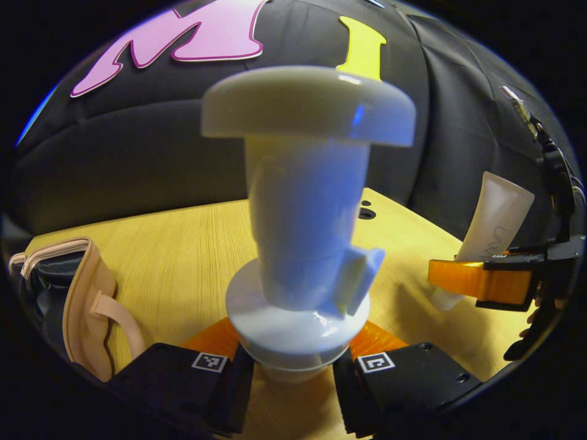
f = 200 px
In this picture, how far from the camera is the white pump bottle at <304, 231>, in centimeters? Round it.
Approximately 5 cm
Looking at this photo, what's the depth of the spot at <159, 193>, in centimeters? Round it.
Approximately 31 cm
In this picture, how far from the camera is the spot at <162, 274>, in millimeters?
Approximately 207 mm
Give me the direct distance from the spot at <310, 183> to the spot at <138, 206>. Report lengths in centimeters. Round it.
Approximately 42 cm
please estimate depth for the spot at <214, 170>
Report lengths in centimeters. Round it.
Approximately 34 cm
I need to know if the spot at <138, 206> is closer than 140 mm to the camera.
No
